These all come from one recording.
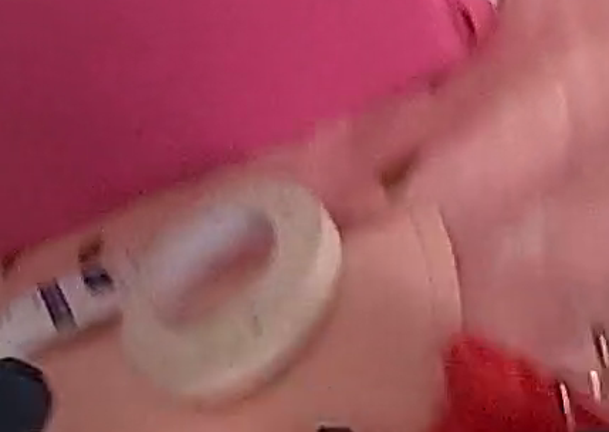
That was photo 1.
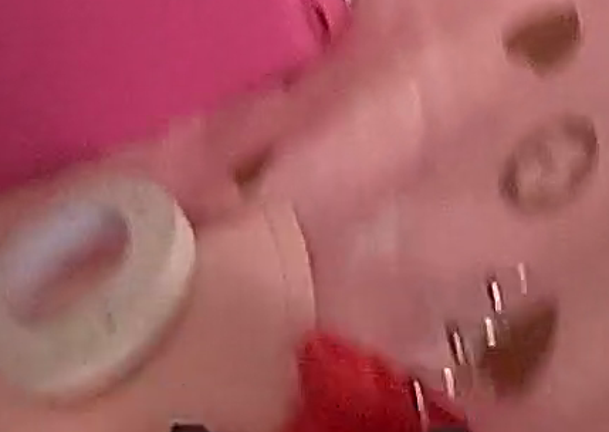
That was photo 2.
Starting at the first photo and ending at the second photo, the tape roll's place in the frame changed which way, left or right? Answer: left
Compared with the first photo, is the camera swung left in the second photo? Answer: no
